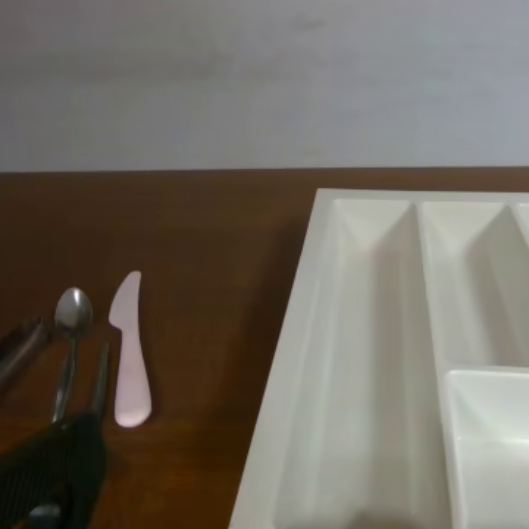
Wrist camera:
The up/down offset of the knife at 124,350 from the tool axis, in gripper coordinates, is 13.3 cm down.
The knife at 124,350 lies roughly 28.9 cm from the fingertips.
